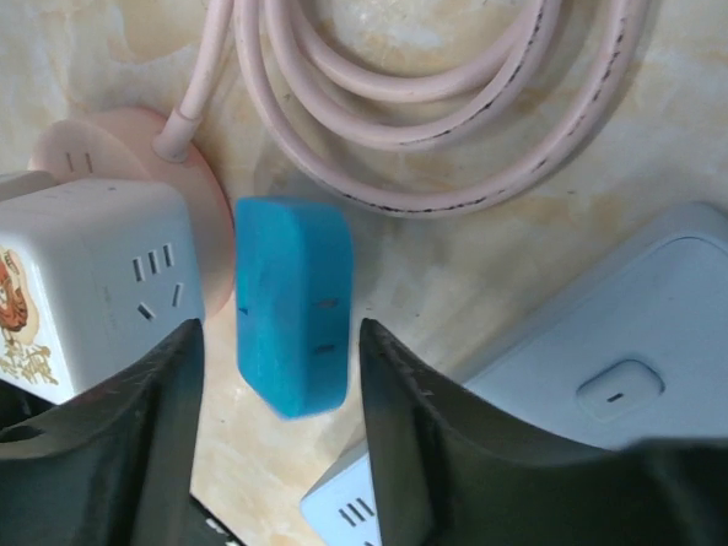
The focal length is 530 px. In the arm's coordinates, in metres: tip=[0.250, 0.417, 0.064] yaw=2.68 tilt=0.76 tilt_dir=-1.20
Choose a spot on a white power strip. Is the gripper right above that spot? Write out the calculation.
White power strip: at (663, 350)
Going straight down, the gripper lands at: (293, 321)
Gap right in the picture ≈ 0.087 m
Gap up in the picture ≈ 0.014 m, ignoring height (the point only appears below the landing spot because of the viewpoint)
Picture right, in the arm's axes = (cos(yaw), sin(yaw)) = (cos(2.68), sin(2.68)) = (-0.895, 0.445)
Picture up, in the arm's axes = (-sin(yaw), cos(yaw)) = (-0.445, -0.895)
Move = gap right × picture right + gap up × picture up = 0.087 × (-0.895, 0.445) + 0.014 × (-0.445, -0.895) = (-0.084, 0.026) m
New position = tip + move = (0.250, 0.417) + (-0.084, 0.026) = (0.166, 0.443) m
Distance to move = √((-0.084)² + 0.026²) = 0.088 m
Lined up (within 0.02 m)? 0.088 ≥ 0.02, so no
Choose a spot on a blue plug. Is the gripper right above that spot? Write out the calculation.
Blue plug: at (295, 250)
Going straight down, the gripper lands at: (293, 321)
Gap right in the picture ≈ -0.001 m
Gap up in the picture ≈ 0.021 m
Picture right, in the arm's axes = (cos(yaw), sin(yaw)) = (cos(2.68), sin(2.68)) = (-0.895, 0.445)
Picture up, in the arm's axes = (-sin(yaw), cos(yaw)) = (-0.445, -0.895)
Move = gap right × picture right + gap up × picture up = -0.001 × (-0.895, 0.445) + 0.021 × (-0.445, -0.895) = (-0.008, -0.019) m
New position = tip + move = (0.250, 0.417) + (-0.008, -0.019) = (0.242, 0.398) m
Distance to move = √((-0.008)² + (-0.019)²) = 0.021 m
Lined up (within 0.02 m)? 0.021 ≥ 0.02, so no
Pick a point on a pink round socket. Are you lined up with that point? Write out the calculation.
Pink round socket: at (100, 144)
Going straight down, the gripper lands at: (293, 321)
Gap right in the picture ≈ -0.095 m
Gap up in the picture ≈ 0.039 m
Picture right, in the arm's axes = (cos(yaw), sin(yaw)) = (cos(2.68), sin(2.68)) = (-0.895, 0.445)
Picture up, in the arm's axes = (-sin(yaw), cos(yaw)) = (-0.445, -0.895)
Move = gap right × picture right + gap up × picture up = -0.095 × (-0.895, 0.445) + 0.039 × (-0.445, -0.895) = (0.068, -0.077) m
New position = tip + move = (0.250, 0.417) + (0.068, -0.077) = (0.318, 0.340) m
Distance to move = √(0.068² + (-0.077)²) = 0.103 m
Lined up (within 0.02 m)? 0.103 ≥ 0.02, so no
